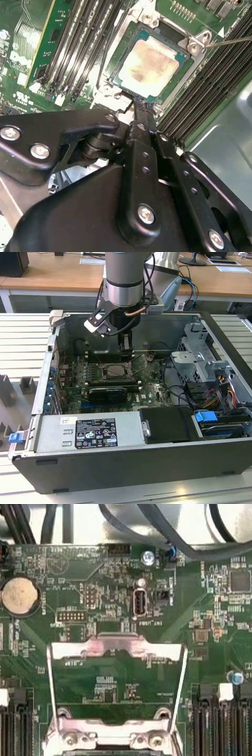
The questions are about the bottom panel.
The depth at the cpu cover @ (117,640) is 209 millimeters.
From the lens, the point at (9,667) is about 209 millimeters away.
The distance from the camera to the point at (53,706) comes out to 203 millimeters.
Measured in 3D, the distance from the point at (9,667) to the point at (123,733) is 72 millimeters.
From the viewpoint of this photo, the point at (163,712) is 211 millimeters away.
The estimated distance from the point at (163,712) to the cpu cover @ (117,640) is 47 millimeters.
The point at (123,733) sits 204 millimeters from the camera.
